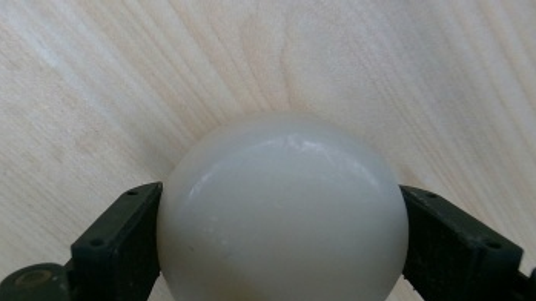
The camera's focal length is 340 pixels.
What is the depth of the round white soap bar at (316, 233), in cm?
8.6
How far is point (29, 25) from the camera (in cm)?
10.1
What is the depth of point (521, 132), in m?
0.127
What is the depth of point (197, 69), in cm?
11.0
